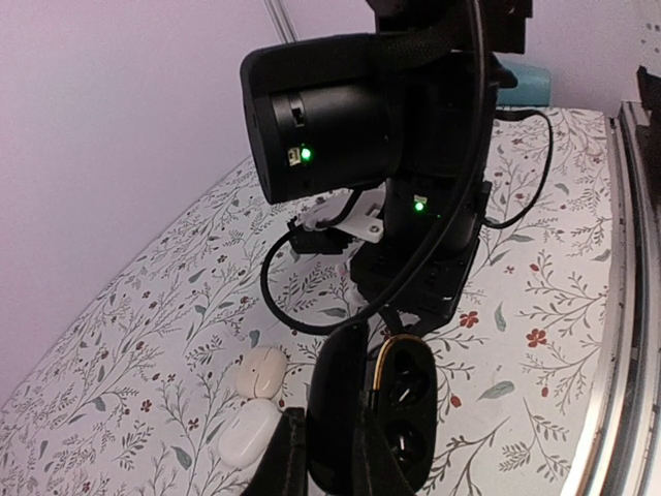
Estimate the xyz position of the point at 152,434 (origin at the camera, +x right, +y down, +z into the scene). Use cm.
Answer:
(-18.2, 19.8, 29.8)

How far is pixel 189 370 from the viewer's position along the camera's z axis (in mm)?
352

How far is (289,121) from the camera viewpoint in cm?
12.4

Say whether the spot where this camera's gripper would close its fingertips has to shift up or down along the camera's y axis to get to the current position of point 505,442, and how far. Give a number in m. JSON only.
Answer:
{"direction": "down", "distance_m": 0.087}

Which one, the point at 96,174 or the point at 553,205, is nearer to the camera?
the point at 553,205

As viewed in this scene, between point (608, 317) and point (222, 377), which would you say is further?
point (222, 377)

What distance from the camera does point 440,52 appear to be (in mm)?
120

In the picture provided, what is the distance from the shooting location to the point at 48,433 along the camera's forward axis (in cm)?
33.3

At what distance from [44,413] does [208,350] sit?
31.6 centimetres

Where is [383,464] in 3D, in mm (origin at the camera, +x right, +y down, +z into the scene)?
(12, 46, 64)

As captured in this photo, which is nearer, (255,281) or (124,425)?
(124,425)

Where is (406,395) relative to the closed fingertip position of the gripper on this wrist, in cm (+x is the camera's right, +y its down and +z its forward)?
(2.4, -0.4, 0.8)

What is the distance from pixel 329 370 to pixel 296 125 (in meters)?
0.086

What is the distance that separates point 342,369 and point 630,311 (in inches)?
11.44

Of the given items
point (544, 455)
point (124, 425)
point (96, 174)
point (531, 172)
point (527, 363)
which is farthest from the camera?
point (96, 174)

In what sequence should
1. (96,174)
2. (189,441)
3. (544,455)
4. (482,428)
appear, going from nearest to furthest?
(544,455), (482,428), (189,441), (96,174)

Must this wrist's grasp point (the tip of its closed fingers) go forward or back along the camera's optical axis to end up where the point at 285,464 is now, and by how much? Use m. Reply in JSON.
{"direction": "back", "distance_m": 0.028}

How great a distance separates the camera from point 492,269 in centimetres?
31.8

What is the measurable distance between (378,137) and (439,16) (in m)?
0.063

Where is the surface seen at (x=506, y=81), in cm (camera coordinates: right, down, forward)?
(8.8, -8.0, 14.6)

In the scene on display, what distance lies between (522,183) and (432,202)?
0.978 ft

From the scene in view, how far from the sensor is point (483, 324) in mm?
278

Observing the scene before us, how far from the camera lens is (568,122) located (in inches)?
18.11

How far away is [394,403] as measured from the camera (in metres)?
0.098

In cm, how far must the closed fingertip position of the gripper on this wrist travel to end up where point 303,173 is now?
8.9

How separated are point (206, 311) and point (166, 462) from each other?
195 millimetres

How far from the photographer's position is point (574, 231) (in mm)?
309
